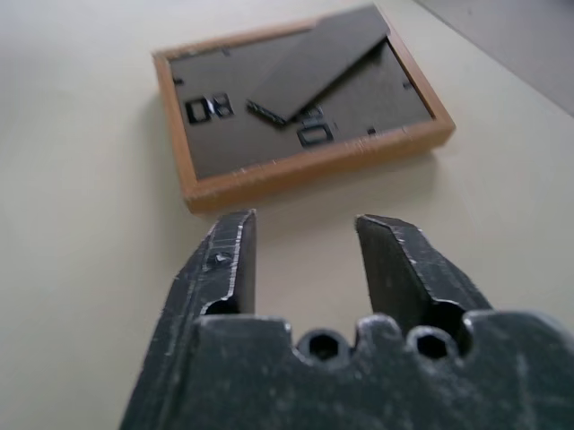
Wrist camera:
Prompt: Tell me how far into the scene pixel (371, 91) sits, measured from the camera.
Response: about 23.6 cm

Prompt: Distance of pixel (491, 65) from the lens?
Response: about 27.4 cm

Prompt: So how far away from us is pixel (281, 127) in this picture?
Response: about 22.1 cm

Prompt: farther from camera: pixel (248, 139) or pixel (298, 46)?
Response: pixel (298, 46)

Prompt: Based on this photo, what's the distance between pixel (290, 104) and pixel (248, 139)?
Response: about 3.7 cm

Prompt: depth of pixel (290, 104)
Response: about 22.8 cm

